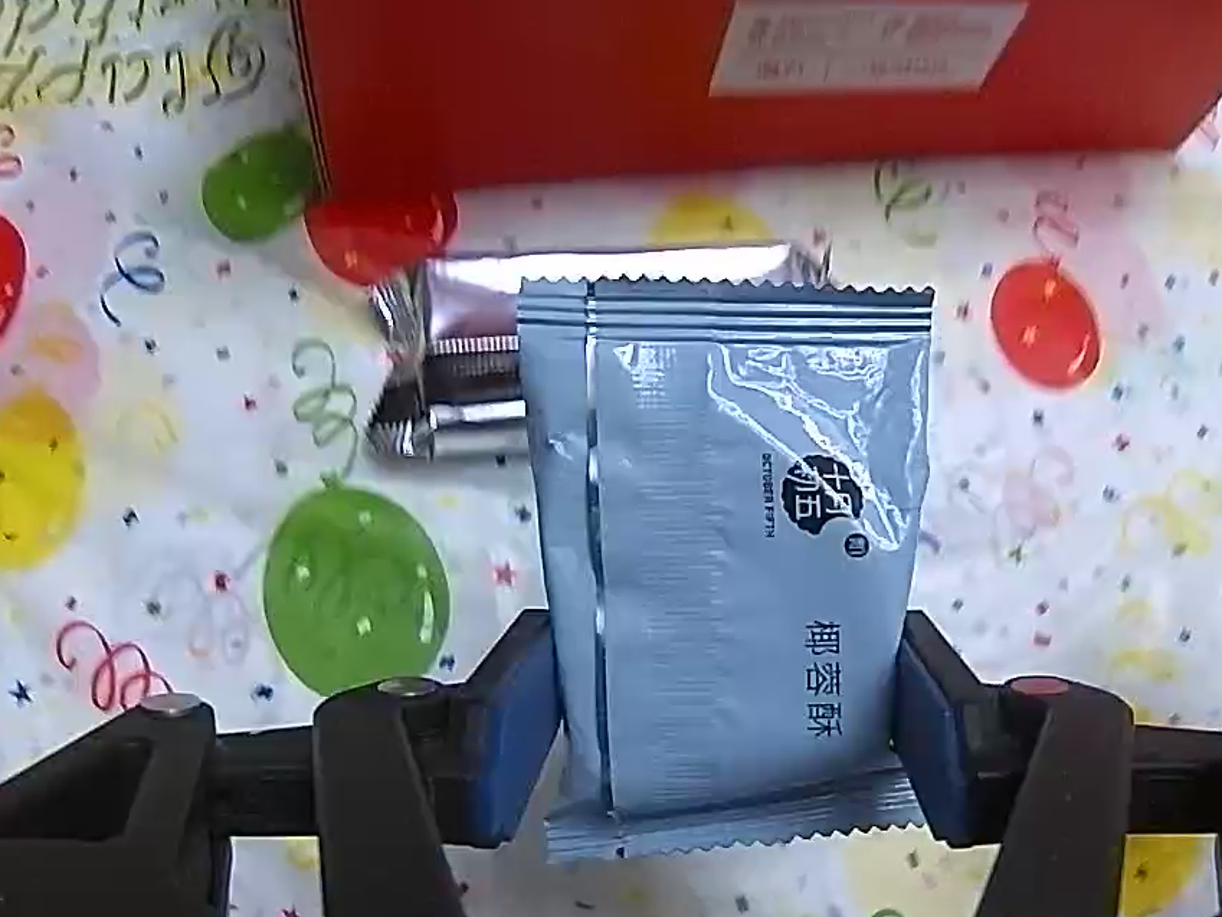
<question>When resizing the outline of the light blue packet at (730, 441) to match the red cardboard box at (490, 32), would a scale factor below 1 be an error?</question>
<answer>Yes.</answer>
<question>Would it be wrong to call the light blue packet at (730, 441) the larger one compared with the red cardboard box at (490, 32)?</question>
<answer>Yes.</answer>
